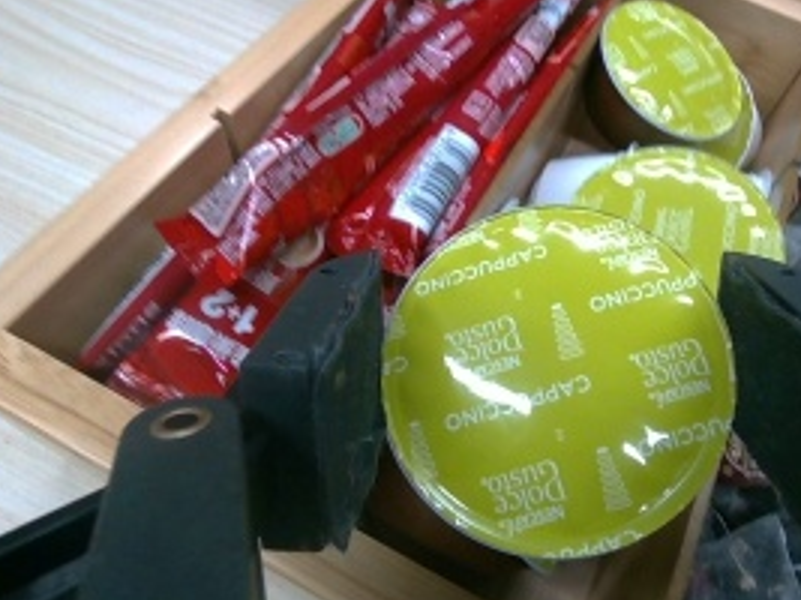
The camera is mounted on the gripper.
The camera sees the green-lidded cappuccino capsule at column 559, row 379 at a depth of 0.080 metres.
To fit around the green-lidded cappuccino capsule at column 559, row 379, the fingers should spread 0.044 metres.
From where the picture was taken, the open wooden box at column 40, row 337 is about 0.136 metres away.
